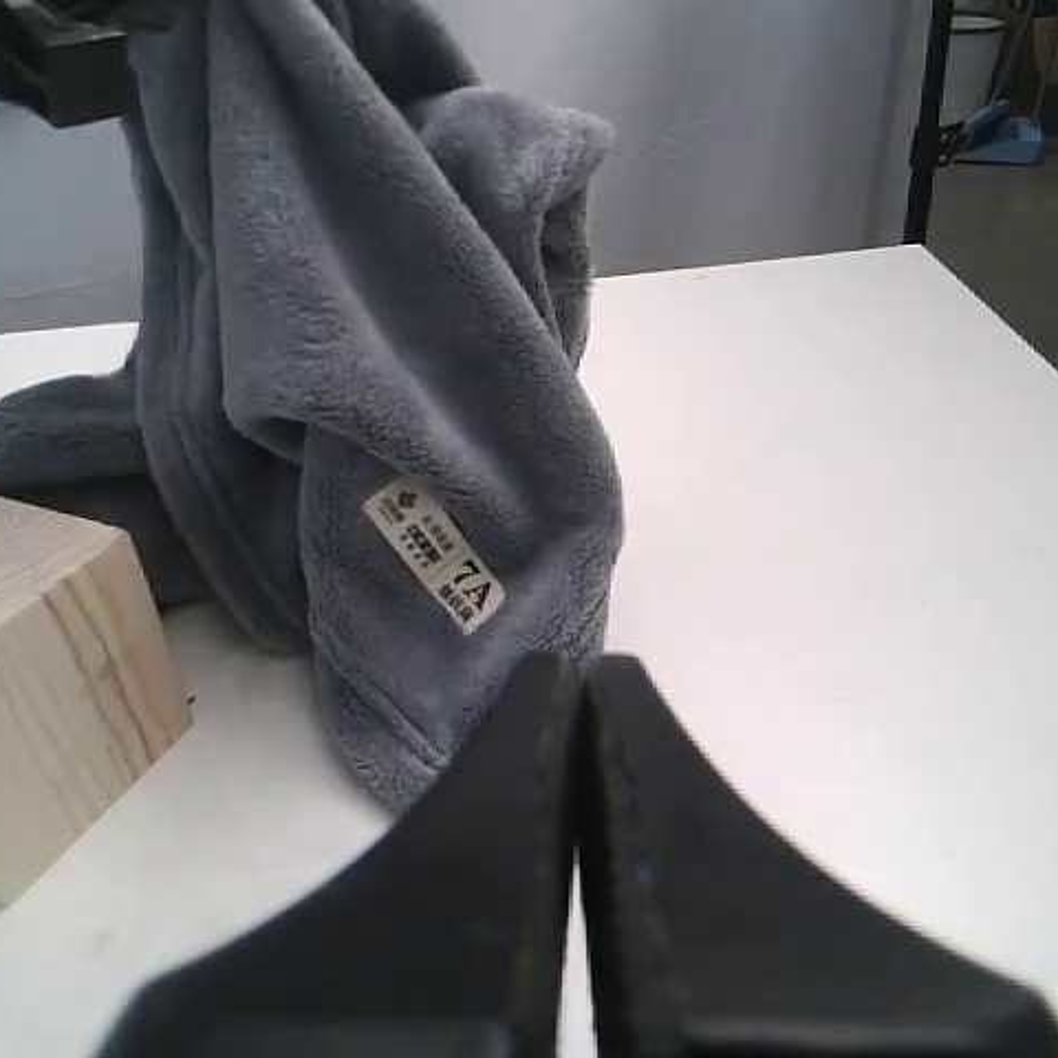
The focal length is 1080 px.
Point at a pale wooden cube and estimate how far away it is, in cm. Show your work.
Location: (3, 677)
Endpoints: (27, 505), (27, 887)
Size in pixels = 887 - 505 = 382 px
Physical size ≈ 11.0 cm
Distance from the camera = focal length · physical size / size in pixels = 1080 · 11.0 / 382 = 31.1 cm
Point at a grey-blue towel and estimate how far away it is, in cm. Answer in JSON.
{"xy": [362, 353], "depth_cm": 29.4}
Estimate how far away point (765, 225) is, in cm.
124.8
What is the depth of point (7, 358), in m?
0.60
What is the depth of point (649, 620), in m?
0.39
